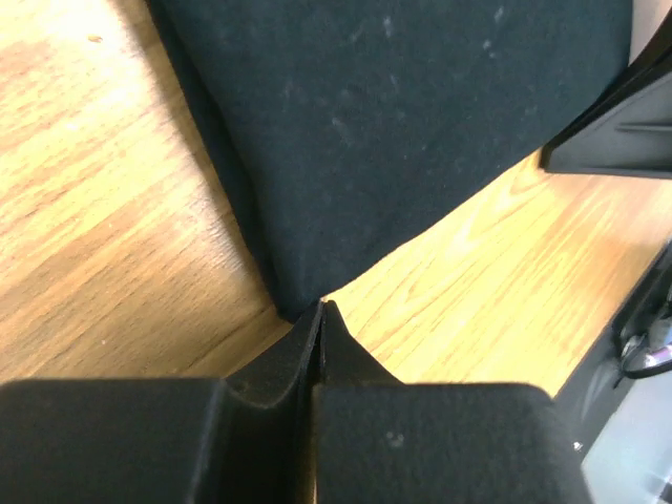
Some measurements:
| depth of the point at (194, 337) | 0.129 meters |
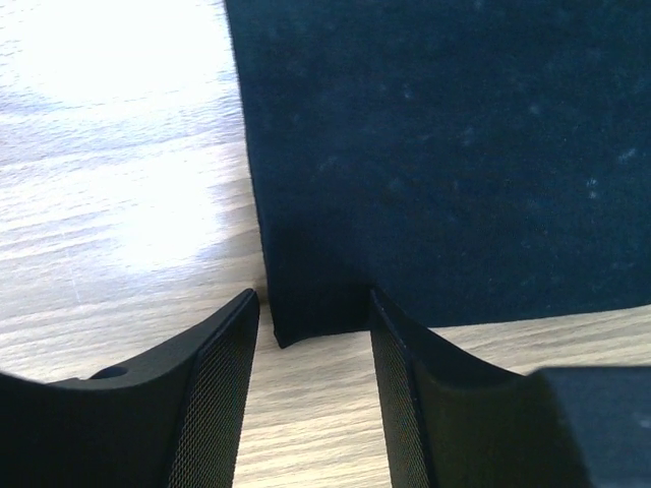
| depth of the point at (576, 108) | 0.123 meters |
